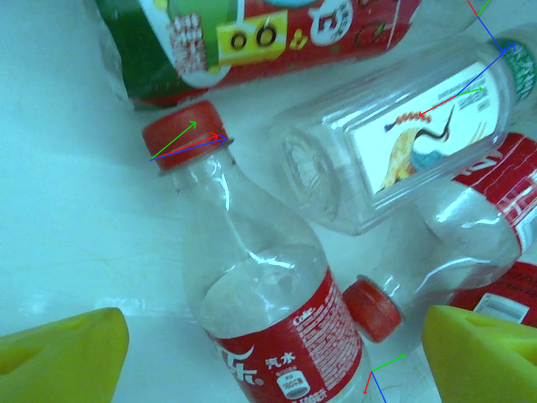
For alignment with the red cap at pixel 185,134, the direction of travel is left.
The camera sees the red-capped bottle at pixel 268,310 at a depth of 4.7 inches.
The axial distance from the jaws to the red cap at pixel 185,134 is 1.8 inches.
